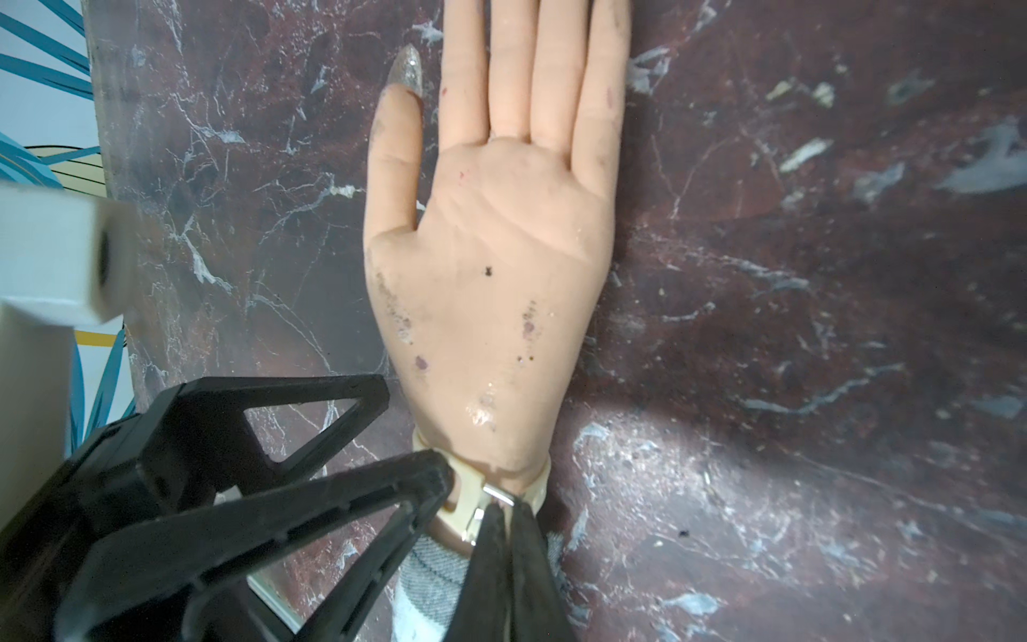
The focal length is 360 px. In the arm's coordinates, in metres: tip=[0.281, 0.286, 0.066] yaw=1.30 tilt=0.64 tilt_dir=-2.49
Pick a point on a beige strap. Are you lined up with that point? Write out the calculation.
Beige strap: at (479, 493)
Spot straight below the gripper: (556, 466)
Offset right in the picture ≈ -0.018 m
Offset up in the picture ≈ -0.004 m
Picture right, in the arm's axes = (cos(yaw), sin(yaw)) = (cos(1.30), sin(1.30)) = (0.267, 0.964)
Picture up, in the arm's axes = (-sin(yaw), cos(yaw)) = (-0.964, 0.267)
Move = offset right · picture right + offset up · picture up = -0.018 · (0.267, 0.964) + (-0.004) · (-0.964, 0.267) = (-0.001, -0.018) m
New position = tip + move = (0.281, 0.286) + (-0.001, -0.018) = (0.280, 0.268) m
Distance to move = √((-0.001)² + (-0.018)²) = 0.018 m
Lined up (within 0.02 m)? 0.018 < 0.02, so yes
